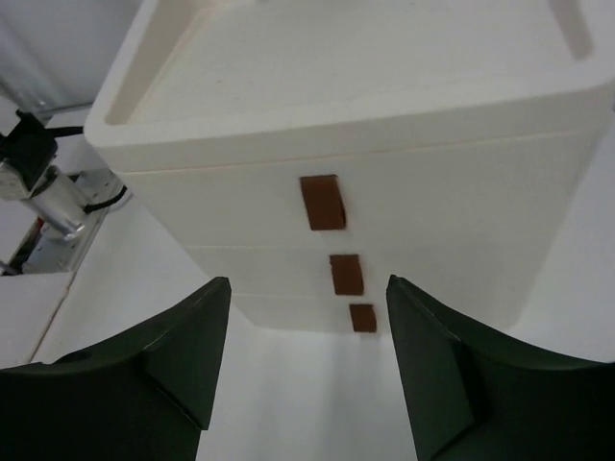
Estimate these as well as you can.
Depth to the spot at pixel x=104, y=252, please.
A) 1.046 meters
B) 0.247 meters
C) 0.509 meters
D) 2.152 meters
C) 0.509 meters

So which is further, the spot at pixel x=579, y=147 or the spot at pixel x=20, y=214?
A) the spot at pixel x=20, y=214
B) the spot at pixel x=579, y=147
A) the spot at pixel x=20, y=214

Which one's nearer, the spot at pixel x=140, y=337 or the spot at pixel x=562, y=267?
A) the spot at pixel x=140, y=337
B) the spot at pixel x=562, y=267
A) the spot at pixel x=140, y=337

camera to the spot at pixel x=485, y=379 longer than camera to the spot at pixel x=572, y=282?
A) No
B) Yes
A) No

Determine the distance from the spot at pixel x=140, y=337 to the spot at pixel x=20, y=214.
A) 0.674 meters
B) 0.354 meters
A) 0.674 meters

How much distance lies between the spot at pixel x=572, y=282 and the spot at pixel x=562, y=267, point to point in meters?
0.017 meters

